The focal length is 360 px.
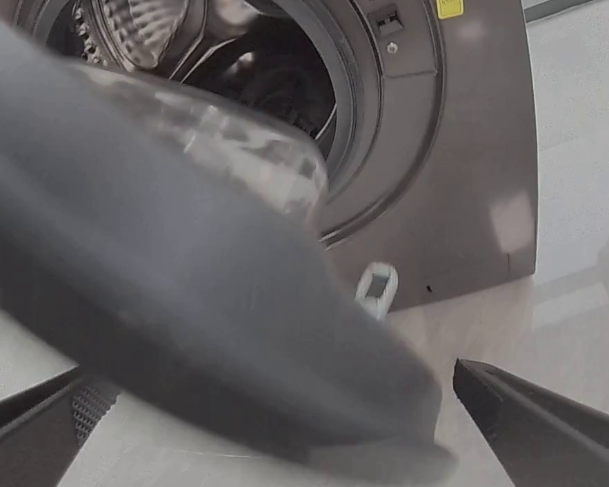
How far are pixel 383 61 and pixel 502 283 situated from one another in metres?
0.424

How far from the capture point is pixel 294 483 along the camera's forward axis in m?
0.527

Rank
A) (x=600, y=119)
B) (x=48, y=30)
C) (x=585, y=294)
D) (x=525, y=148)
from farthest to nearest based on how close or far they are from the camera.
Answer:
(x=600, y=119) → (x=585, y=294) → (x=525, y=148) → (x=48, y=30)

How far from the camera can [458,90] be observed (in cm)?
26.4

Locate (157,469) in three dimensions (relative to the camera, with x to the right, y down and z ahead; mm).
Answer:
(-285, 468, 640)

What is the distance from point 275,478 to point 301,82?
0.608m

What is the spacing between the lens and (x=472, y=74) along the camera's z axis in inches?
9.90

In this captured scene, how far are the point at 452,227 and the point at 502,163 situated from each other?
0.107m

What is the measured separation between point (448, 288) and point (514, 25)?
0.400 meters

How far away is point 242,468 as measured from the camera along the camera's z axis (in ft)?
1.890

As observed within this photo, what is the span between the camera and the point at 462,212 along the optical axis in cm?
39.0

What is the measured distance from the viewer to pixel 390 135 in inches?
12.30

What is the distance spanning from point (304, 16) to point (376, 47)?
2.39 inches

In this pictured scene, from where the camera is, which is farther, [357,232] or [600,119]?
[600,119]

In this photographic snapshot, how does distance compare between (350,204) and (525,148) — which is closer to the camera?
(525,148)

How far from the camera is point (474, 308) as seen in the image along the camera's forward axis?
0.551 meters

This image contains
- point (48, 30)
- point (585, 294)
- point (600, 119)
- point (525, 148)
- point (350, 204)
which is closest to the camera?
point (48, 30)

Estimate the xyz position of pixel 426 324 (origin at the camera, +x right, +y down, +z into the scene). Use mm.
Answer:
(199, 135, 577)

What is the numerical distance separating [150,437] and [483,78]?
2.786ft

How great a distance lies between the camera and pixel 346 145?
32.3cm

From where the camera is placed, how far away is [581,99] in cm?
62.2

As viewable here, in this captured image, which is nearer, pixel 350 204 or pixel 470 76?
pixel 470 76

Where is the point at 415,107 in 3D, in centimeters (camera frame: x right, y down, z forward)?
(9.6, -11.4, 28.5)
